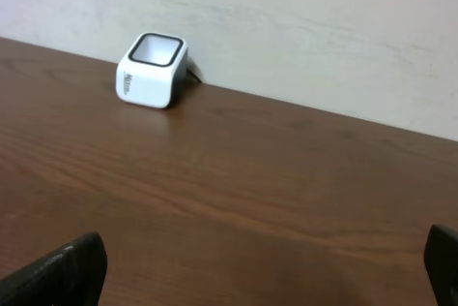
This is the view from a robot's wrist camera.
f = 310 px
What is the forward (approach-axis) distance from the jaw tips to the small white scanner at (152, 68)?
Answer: 41.3 centimetres
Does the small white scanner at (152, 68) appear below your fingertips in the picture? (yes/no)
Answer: no
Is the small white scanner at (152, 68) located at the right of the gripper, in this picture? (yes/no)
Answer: no
